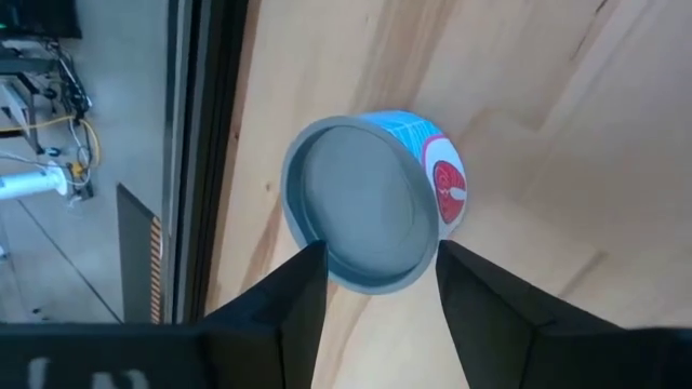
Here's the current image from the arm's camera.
Query: Tell me which of the spot at 357,132 and the spot at 386,48 sits nearer to the lens. Use a full sentence.
Result: In the comparison between the spot at 357,132 and the spot at 386,48, the closer to the camera is the spot at 357,132.
Query: Tell me the distance between the camera and the spot at 276,74. Measure in meters. Round it. Use a full sentence.
Result: The image puts the spot at 276,74 at a depth of 0.19m.
Query: Compute the depth of the spot at 502,21 in camera coordinates. Measure in meters. Round it. Use a full sentence.
Result: The camera sees the spot at 502,21 at a depth of 0.12m.
